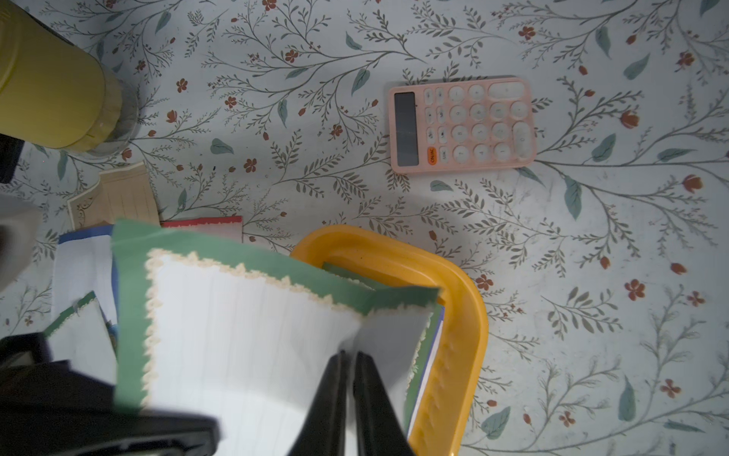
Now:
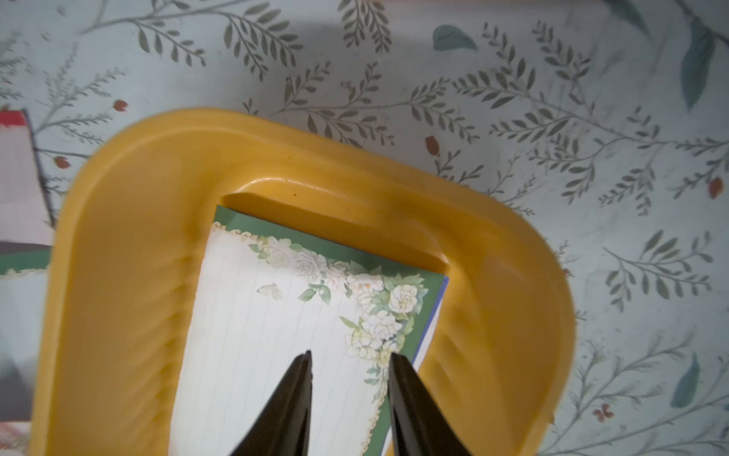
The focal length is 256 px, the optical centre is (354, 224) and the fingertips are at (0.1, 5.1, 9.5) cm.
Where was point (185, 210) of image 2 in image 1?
[313, 262]
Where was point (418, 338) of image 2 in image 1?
[430, 344]
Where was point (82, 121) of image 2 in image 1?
[265, 220]
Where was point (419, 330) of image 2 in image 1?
[430, 339]
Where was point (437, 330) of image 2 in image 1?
[441, 340]
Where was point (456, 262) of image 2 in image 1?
[448, 298]
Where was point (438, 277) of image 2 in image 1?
[438, 306]
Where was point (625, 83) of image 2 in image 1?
[535, 206]
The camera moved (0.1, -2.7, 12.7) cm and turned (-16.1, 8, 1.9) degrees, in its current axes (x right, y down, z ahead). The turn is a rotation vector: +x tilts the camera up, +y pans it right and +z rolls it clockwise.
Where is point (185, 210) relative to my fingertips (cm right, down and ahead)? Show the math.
Match in image 1: (313, 262)
Lens distortion: small
Without the rotation = (313, 262) rotated by (16.1, -8, -1.9) degrees = (275, 192)
Disparity in x = 275 - 185 = 90 px
Pixels from centre = 275 - 354 = -79 px
Depth = (focal length × move right - pixels from centre × move ahead) / disparity = (256 × 0.1 - (-79) × 12.7) / 90 = (25.6 - (-1003.3)) / 90 = 1028.9 / 90 = 11.4 cm
Right of the camera = (x - centre x) × depth / focal length = (185 - 354) × 11.4 / 256 = -7.5 cm
Down from the camera = (y - centre y) × depth / focal length = (210 - 224) × 11.4 / 256 = -0.6 cm
From the fingertips = (right, down, depth) - fingertips = (-7.5, -0.6, 11.4) - (0.1, 5.1, 9.5) = (-7.6, -5.7, 1.9) cm
Between the fingers? no
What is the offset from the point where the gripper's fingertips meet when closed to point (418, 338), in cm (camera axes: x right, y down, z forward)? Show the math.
Match in image 1: (430, 344)
Lens distortion: small
Without the rotation = (430, 344) rotated by (16.1, -8, -1.9) degrees = (390, 261)
Disparity in y = 261 - 338 = -77 px
Pixels from centre = 261 - 224 = 37 px
Depth = (focal length × move down - pixels from centre × move ahead) / disparity = (256 × (-2.7) - 37 × 12.7) / (-77) = (-691.2 - 469.9) / (-77) = -1161.1 / (-77) = 15.1 cm
Right of the camera ≈ 3.8 cm
Down from the camera ≈ 6.3 cm
From the fingertips = (right, down, depth) - fingertips = (3.8, 6.3, 15.1) - (0.1, 5.1, 9.5) = (3.7, 1.2, 5.6) cm
Between the fingers? no
